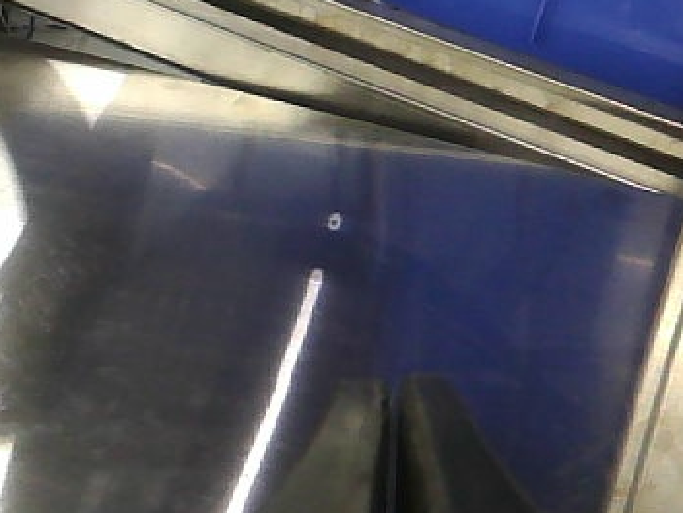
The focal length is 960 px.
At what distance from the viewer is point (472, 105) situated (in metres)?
0.653

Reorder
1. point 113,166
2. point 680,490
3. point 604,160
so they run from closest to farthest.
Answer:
point 680,490 → point 113,166 → point 604,160

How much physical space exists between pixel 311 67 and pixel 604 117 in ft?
0.668

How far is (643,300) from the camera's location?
20.23 inches

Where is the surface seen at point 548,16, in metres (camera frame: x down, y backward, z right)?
(-0.170, -0.666, 0.146)

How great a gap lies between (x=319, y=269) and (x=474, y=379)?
111 mm

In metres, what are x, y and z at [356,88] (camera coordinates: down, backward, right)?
(-0.116, -0.656, 0.010)

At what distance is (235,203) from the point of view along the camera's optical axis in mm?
568

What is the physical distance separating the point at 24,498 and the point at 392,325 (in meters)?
0.188

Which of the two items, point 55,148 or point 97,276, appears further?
point 55,148

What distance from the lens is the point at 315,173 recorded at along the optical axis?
1.971ft

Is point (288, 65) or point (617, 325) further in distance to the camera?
point (288, 65)

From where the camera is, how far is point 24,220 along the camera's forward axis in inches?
21.24

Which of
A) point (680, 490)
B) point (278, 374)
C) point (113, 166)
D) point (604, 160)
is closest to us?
point (680, 490)

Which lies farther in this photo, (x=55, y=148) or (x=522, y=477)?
(x=55, y=148)

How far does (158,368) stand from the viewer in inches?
17.90

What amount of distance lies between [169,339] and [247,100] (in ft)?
0.819

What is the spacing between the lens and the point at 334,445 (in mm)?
98

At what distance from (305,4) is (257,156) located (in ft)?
0.444

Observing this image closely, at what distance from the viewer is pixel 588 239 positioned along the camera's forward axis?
558mm

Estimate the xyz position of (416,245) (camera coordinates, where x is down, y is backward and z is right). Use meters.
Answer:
(-0.006, -0.545, 0.043)

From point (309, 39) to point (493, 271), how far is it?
0.835 feet

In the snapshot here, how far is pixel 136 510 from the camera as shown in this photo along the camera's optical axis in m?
0.392
